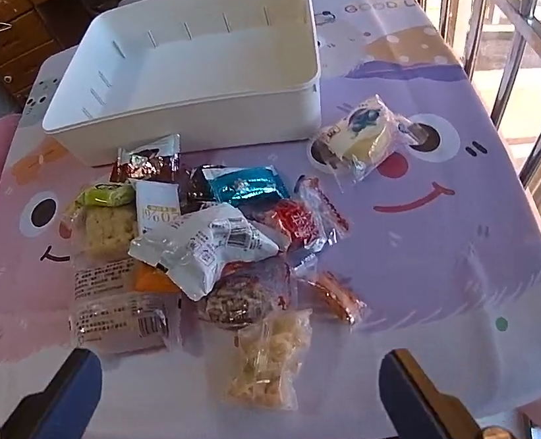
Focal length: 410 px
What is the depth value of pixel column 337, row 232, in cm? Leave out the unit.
37.3
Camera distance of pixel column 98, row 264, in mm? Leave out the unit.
399
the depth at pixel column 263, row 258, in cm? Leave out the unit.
33.7
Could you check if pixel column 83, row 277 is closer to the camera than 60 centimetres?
Yes.
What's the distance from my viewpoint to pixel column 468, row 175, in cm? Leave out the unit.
37.6
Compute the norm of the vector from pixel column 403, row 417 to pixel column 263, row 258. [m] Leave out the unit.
0.249
